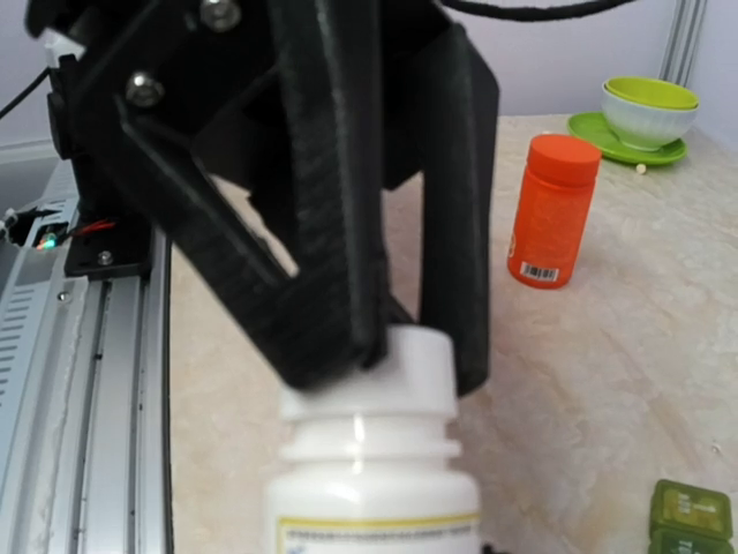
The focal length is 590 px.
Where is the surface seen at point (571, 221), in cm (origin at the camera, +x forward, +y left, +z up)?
(40.5, -14.8, 4.0)

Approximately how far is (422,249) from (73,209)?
503mm

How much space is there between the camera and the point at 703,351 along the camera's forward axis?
0.39 metres

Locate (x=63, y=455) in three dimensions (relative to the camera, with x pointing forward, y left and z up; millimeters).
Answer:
(298, 166, -99)

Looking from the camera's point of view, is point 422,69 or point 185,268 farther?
point 185,268

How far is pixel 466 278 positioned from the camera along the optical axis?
0.11m

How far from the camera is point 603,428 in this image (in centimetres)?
32.9

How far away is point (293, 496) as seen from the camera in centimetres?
7.7

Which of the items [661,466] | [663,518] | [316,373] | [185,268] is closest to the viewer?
[316,373]

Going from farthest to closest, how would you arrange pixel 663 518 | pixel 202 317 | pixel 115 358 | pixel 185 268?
pixel 185 268
pixel 202 317
pixel 115 358
pixel 663 518

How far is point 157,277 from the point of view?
0.44 m

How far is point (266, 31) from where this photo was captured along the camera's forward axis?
0.314ft

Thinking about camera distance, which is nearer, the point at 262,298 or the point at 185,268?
the point at 262,298

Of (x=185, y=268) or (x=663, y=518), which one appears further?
(x=185, y=268)

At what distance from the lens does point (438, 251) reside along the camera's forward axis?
112 millimetres

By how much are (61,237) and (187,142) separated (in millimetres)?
436

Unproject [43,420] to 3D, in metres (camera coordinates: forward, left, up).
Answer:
(0.316, 0.189, -0.085)

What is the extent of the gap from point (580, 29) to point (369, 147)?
812 millimetres

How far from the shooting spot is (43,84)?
0.62 metres

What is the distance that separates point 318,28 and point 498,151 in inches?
23.83

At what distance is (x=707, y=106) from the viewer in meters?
0.79

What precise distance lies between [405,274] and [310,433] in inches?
14.77

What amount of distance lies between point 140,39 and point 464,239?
6.9cm
